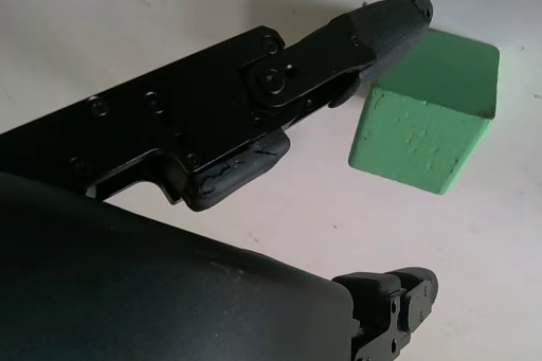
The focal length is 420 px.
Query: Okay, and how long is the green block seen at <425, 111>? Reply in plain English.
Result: I make the green block seen at <425, 111> about 6.6 cm.
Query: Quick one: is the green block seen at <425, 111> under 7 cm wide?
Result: yep
